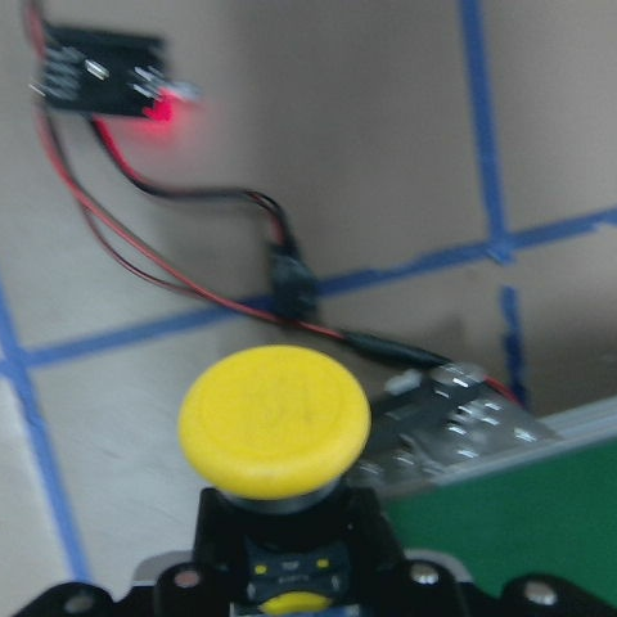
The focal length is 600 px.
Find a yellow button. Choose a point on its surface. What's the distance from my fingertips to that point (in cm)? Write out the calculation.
Where the fingertips would meet: pixel (286, 524), depth ~ 16.0 cm
Yellow button: pixel (275, 420), depth ~ 13.2 cm
Forward = object depth - fingertip depth = 13.2 - 16.0 = -2.8 cm
Right of the fingertips ~ -0.5 cm
Down from the fingertips ~ -3.3 cm
Total distance = sqrt(forward**2 + right**2 + down**2) = sqrt((-2.8)**2 + (-0.5)**2 + (-3.3)**2) = 4.4 cm
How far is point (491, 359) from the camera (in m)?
0.306
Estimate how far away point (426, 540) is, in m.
0.241
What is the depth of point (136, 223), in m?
0.276
